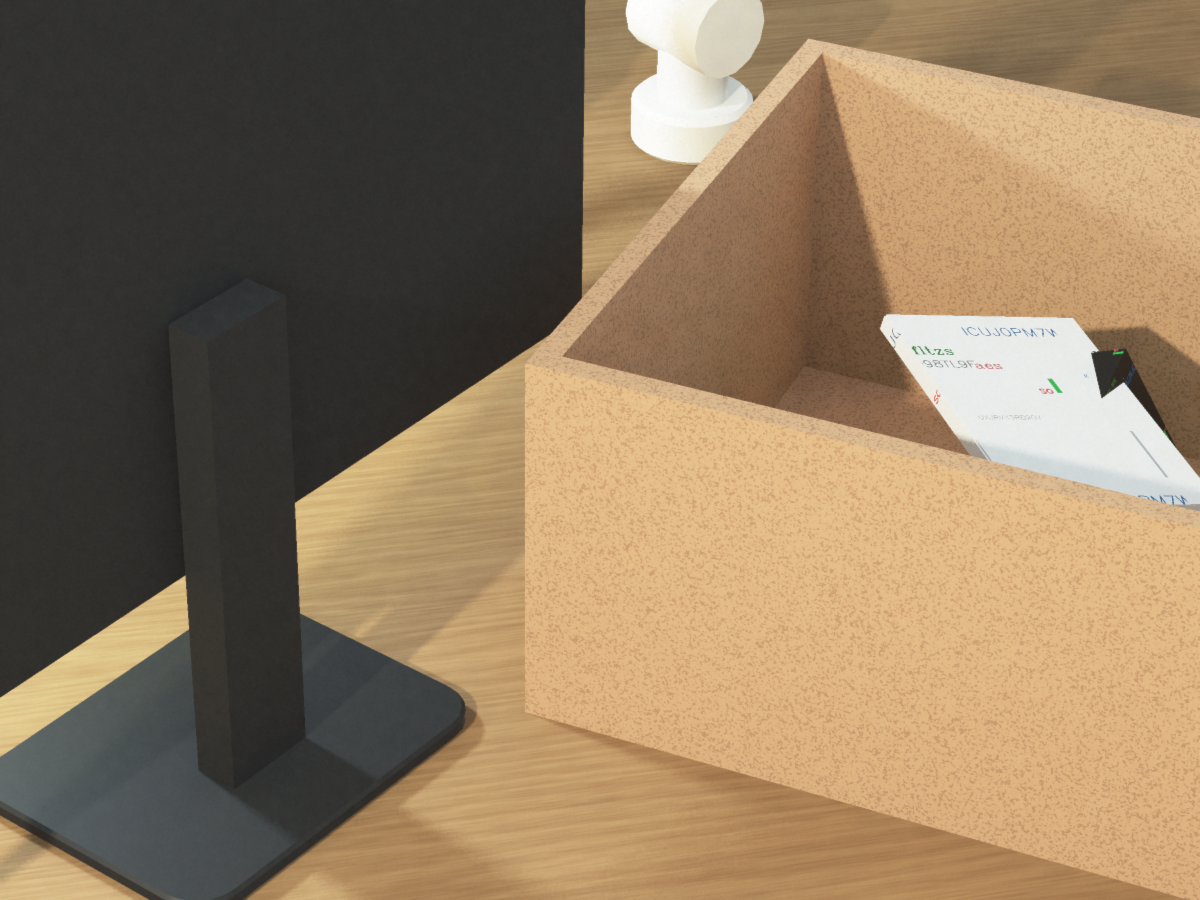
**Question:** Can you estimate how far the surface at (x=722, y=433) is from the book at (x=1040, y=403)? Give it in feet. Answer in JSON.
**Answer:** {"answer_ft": 0.8}

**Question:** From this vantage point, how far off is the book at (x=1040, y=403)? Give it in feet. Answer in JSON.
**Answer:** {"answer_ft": 5.9}

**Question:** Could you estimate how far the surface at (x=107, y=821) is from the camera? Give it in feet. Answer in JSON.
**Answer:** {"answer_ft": 5.6}

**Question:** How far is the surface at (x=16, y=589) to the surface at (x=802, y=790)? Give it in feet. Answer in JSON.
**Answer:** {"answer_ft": 1.4}

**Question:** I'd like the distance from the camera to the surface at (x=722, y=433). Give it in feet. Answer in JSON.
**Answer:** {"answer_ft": 5.4}

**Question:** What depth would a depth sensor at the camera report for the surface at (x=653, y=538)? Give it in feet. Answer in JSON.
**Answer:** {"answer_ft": 5.6}

